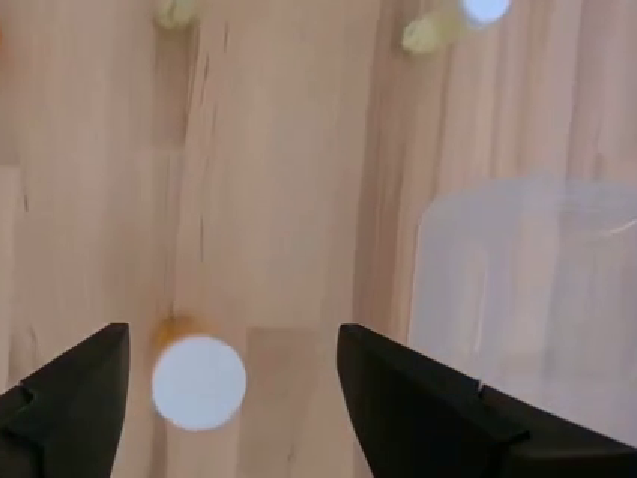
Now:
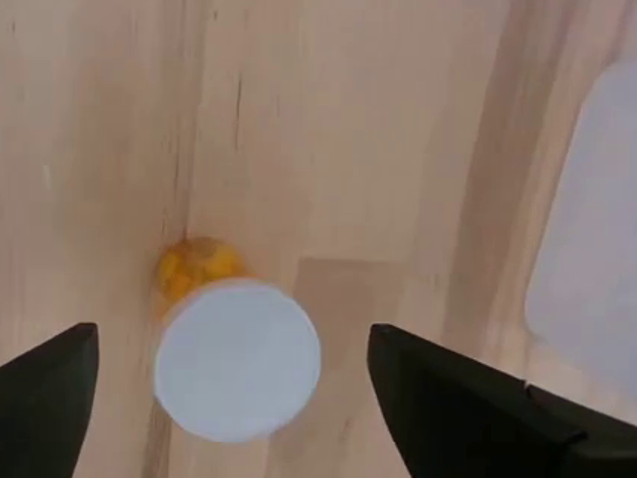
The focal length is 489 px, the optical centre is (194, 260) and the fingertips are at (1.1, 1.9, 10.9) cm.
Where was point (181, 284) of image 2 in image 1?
[169, 339]
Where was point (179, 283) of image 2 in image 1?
[168, 339]
